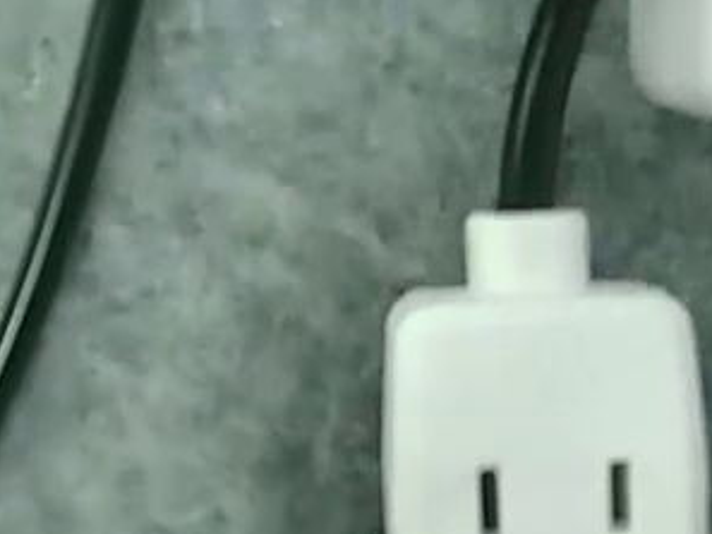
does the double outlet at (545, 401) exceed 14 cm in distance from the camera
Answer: no
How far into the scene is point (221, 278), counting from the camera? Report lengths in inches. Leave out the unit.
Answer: 4.3
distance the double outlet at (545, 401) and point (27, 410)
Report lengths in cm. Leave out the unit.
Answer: 5.2
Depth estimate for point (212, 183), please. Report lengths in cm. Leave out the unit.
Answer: 10.9
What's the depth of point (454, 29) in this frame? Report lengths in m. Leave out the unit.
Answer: 0.108
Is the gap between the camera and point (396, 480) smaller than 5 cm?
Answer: no
